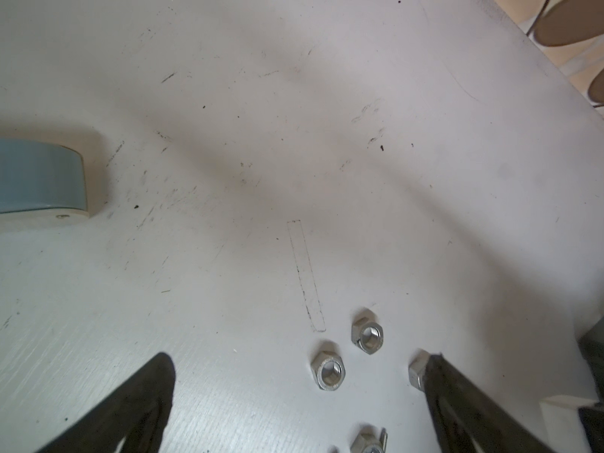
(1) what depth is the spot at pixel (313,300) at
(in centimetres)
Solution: 21.3cm
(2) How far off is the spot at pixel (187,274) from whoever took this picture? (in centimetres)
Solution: 18.6cm
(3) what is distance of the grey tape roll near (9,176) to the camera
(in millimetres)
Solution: 125mm
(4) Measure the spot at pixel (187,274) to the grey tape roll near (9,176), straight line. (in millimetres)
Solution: 103mm
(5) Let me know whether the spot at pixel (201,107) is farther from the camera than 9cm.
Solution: yes
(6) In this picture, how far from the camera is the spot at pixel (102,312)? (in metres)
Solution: 0.168m
